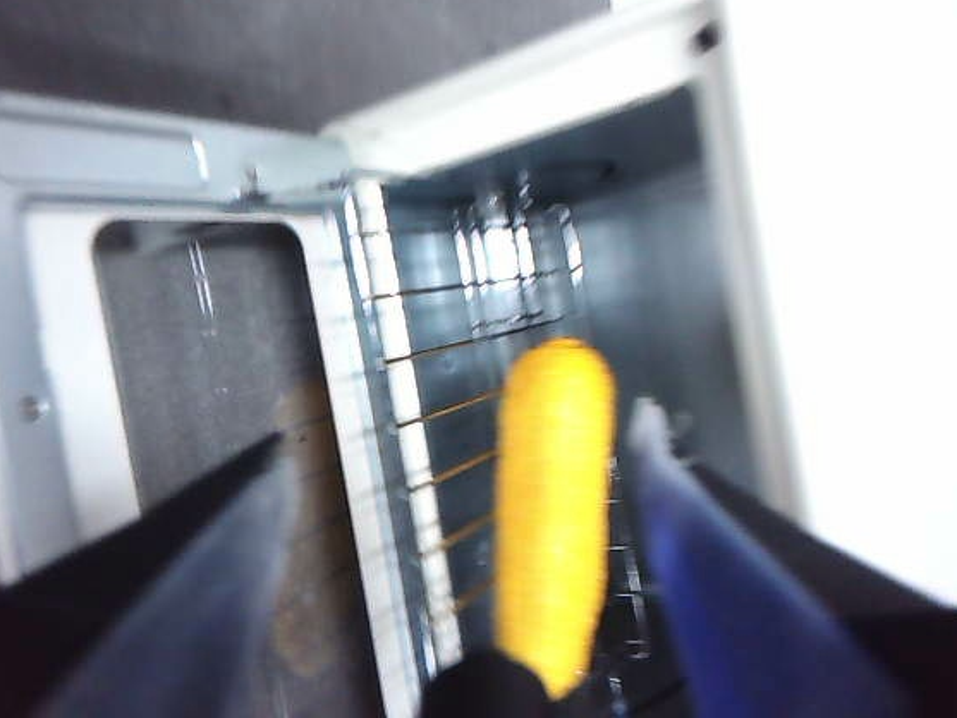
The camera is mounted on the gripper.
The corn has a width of 4.5 cm.
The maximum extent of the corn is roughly 13.0 cm.
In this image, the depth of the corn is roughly 29.4 cm.
